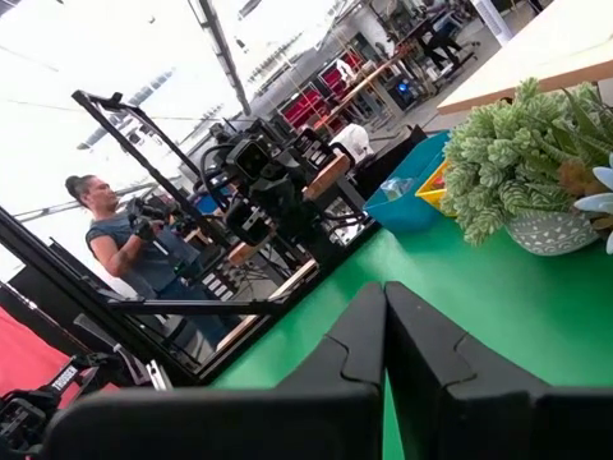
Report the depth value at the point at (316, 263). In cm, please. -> Estimated at 83cm.
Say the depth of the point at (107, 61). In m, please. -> Looks like 3.90m.
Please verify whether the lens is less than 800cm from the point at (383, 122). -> Yep
